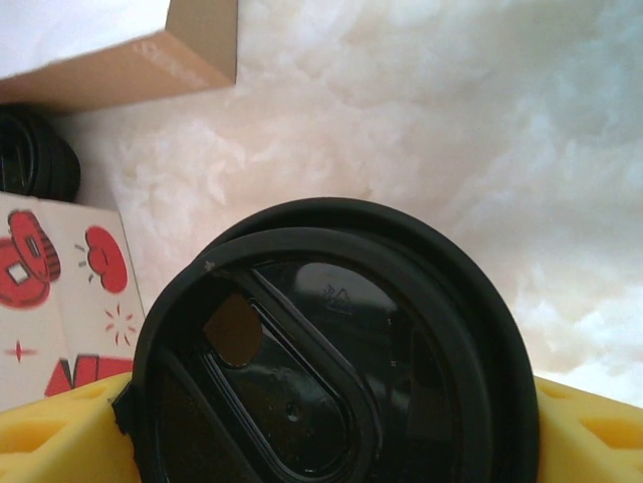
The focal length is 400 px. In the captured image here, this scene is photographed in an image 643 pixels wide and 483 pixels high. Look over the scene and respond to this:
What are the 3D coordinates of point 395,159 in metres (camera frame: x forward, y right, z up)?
(0.198, 0.037, 0.043)

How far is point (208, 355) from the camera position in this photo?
8.0 cm

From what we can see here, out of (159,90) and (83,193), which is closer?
(159,90)

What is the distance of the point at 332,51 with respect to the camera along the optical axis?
21.2cm

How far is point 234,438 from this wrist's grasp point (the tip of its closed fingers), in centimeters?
2.6

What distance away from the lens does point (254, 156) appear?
0.225m

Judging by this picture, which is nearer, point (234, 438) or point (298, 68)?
point (234, 438)

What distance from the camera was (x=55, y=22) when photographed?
21.8 centimetres

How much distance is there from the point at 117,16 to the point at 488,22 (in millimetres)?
183

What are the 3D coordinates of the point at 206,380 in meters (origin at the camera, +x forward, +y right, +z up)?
(0.078, -0.023, -0.027)

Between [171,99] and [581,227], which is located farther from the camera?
[171,99]

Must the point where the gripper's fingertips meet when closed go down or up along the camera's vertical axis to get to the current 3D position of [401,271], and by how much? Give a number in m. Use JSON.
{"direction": "up", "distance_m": 0.031}

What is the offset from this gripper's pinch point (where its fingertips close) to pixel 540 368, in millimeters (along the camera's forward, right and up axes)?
(79, 95, -19)

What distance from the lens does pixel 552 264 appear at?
0.172 metres

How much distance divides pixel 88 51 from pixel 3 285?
120mm

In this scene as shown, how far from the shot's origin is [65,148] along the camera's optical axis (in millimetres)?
262

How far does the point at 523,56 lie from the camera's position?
0.180 meters

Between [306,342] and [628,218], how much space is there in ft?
0.534

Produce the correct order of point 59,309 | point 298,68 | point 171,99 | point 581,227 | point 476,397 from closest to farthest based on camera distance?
point 476,397 → point 581,227 → point 59,309 → point 298,68 → point 171,99

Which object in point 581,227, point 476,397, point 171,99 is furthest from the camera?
point 171,99

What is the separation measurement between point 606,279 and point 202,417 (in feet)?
0.556

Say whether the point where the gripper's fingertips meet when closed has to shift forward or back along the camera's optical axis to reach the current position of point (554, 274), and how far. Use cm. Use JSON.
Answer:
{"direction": "forward", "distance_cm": 7.9}

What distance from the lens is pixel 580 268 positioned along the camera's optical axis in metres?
0.169

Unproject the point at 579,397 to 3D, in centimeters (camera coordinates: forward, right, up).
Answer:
(7.6, 5.0, -3.0)

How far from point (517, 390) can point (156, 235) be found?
0.226 meters

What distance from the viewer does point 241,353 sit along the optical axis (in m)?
0.078
